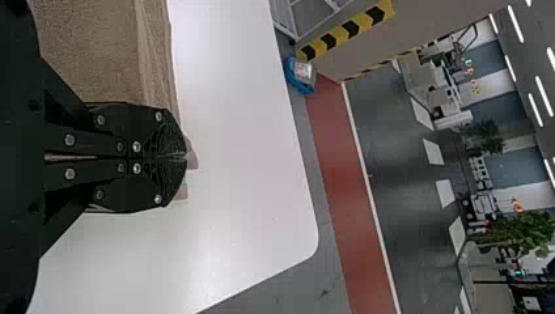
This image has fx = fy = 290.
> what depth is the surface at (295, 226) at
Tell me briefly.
Close to 0.43 m.
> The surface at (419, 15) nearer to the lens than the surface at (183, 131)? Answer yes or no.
No
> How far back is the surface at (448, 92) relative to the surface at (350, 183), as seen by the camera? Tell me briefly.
Just about 5.15 m.
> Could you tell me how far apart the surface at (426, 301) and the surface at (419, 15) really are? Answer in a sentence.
It comes to 3.16 m.
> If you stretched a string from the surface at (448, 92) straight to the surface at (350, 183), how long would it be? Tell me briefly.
Close to 6.79 m.
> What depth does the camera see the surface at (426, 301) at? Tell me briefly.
Approximately 3.37 m.
